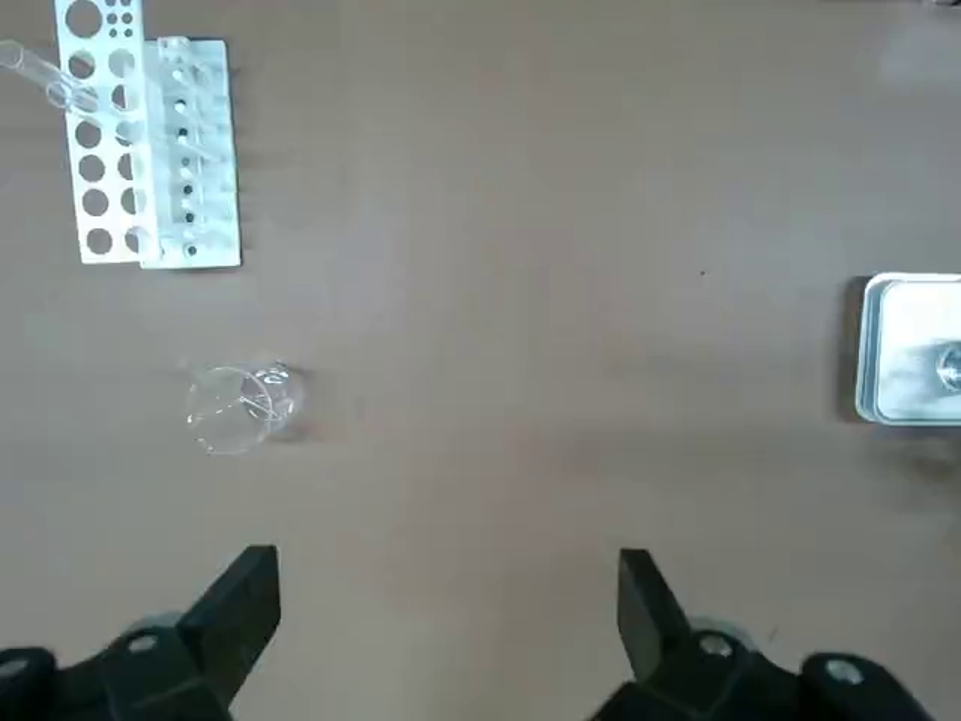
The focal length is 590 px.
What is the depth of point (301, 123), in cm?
58.4
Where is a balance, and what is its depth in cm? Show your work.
Location: (909, 353)
Endpoints: (908, 274), (908, 425)
Size in the image = 425 - 274 = 151 px
Real size ≈ 14.8 cm
Depth = focal length * real size / size in the image = 590 * 14.8 / 151 = 57.8 cm
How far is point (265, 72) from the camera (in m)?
0.580
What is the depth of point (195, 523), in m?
0.625
